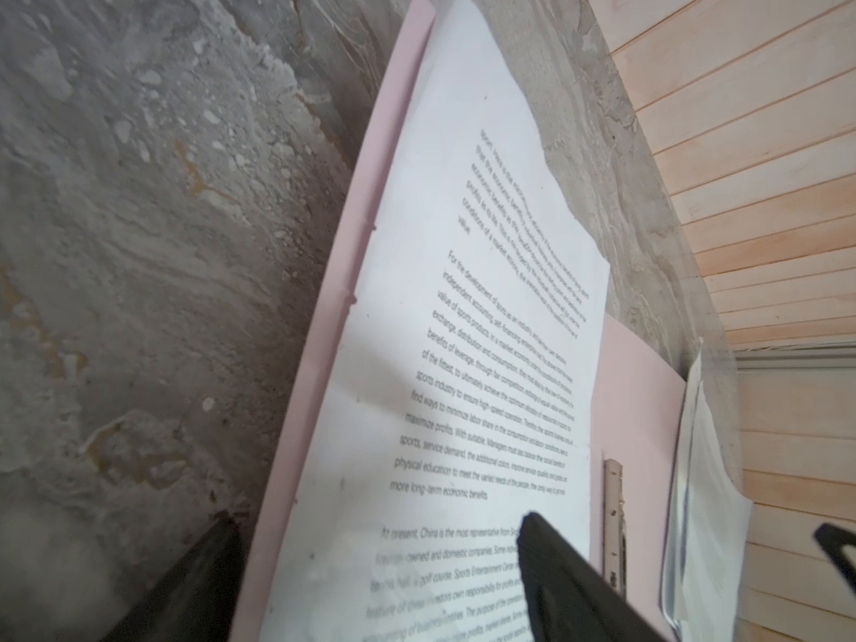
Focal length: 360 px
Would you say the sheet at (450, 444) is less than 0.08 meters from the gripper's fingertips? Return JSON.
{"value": true}
